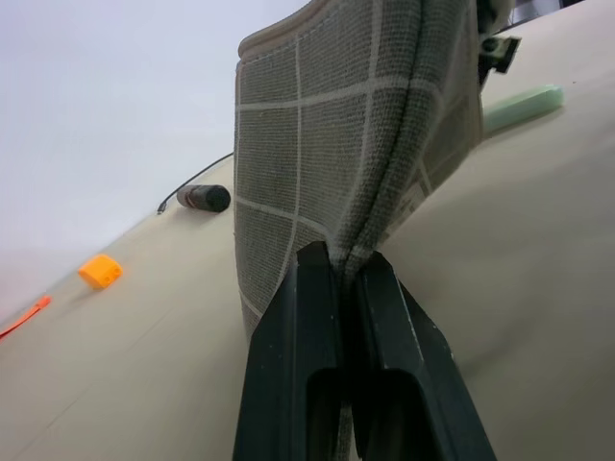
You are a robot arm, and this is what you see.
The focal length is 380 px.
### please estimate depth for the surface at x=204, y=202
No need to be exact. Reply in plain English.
The distance from the camera to the surface at x=204, y=202 comes out to 19 inches.

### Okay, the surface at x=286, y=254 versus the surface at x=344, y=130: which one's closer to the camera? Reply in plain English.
The nearer to the camera, of the surface at x=286, y=254 and the surface at x=344, y=130, is the surface at x=344, y=130.

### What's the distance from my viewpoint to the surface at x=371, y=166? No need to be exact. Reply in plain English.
The z-distance from the camera to the surface at x=371, y=166 is 3 inches.

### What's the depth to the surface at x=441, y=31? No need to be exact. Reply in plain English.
The z-distance from the camera to the surface at x=441, y=31 is 3 inches.

